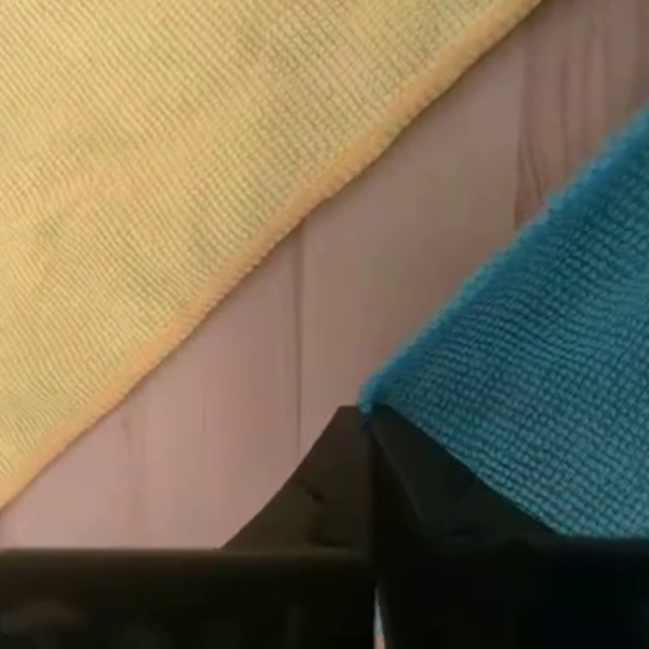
Q: Panning which way, right or left, would be a mistake if you want the teal towel near <635, 372> centred in the shot?
A: left
Q: If the hand sits mid-frame, which side of it, right or left, has less room to spare because of the teal towel near <635, 372>?
A: right
